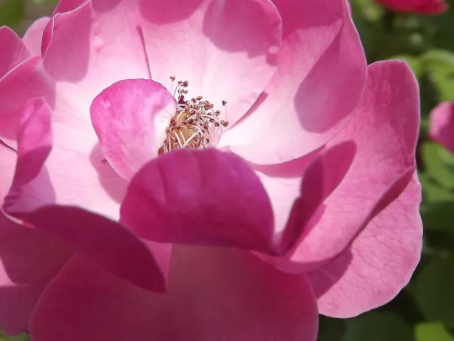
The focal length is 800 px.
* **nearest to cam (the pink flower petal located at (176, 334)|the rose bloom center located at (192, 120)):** the pink flower petal
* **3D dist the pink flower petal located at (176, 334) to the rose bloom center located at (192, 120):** 2 in
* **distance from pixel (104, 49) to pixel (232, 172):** 2 in
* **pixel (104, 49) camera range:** 6 in
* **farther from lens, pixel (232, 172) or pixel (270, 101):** pixel (270, 101)
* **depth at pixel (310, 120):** 5 in
